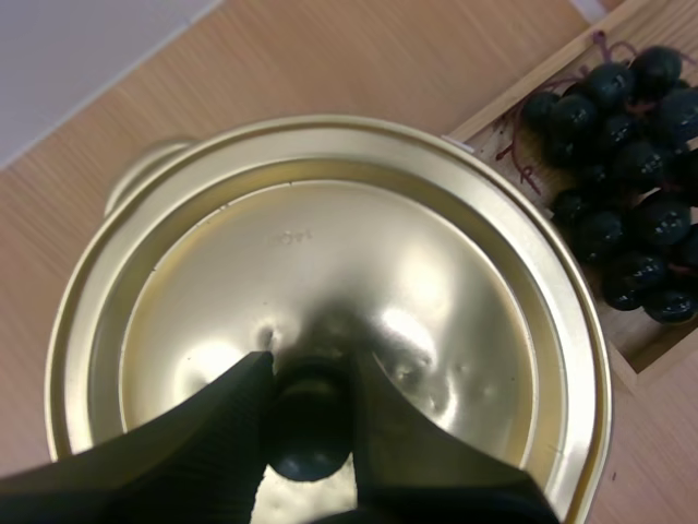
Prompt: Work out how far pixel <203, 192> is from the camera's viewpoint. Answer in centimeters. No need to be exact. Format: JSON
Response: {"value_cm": 13}

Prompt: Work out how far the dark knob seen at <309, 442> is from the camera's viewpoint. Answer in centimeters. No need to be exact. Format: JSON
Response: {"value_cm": 11}

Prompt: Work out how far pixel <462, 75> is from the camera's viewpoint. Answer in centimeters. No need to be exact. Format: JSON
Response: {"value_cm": 24}

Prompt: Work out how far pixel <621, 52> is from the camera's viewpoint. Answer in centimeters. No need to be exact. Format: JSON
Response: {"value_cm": 23}

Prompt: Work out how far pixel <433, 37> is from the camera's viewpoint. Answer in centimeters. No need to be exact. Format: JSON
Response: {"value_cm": 24}

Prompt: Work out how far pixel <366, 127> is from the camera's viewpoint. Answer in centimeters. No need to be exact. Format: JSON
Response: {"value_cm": 13}

